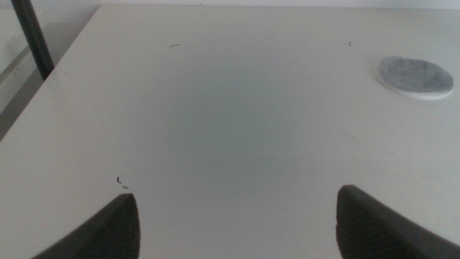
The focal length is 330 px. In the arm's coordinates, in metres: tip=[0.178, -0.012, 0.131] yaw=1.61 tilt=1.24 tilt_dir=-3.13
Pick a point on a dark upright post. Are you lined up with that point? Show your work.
Dark upright post: pixel (31, 36)
Going straight down, the gripper lands: below the image
Gap right in the image ~ -0.228 m
Gap up in the image ~ 0.290 m
Image right, in the arm's axes = (cos(yaw), sin(yaw)) = (cos(1.61), sin(1.61)) = (-0.039, 0.999)
Image up, in the arm's axes = (-sin(yaw), cos(yaw)) = (-0.999, -0.039)
Move = gap right * image right + gap up * image up = -0.228 * (-0.039, 0.999) + 0.290 * (-0.999, -0.039) = (-0.281, -0.239) m
New position = tip + move = (0.178, -0.012) + (-0.281, -0.239) = (-0.103, -0.251) m
Length of the move = sqrt((-0.281)**2 + (-0.239)**2) = 0.369 m
Lined up (within 0.02 m)? 0.369 >= 0.02, so no
